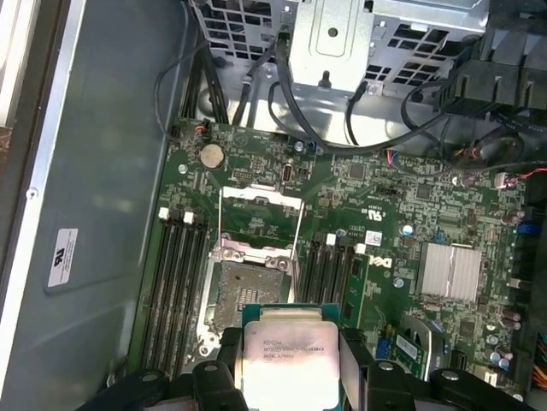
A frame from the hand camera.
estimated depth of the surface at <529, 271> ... 27.2 centimetres.
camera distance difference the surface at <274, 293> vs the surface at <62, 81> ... 13.6 centimetres.
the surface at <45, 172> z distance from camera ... 14.0 centimetres.
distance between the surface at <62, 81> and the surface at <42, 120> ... 1.8 centimetres.
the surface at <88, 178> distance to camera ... 18.3 centimetres.
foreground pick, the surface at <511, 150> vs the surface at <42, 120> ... The surface at <42, 120>.
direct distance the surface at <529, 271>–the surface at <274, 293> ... 20.7 centimetres.
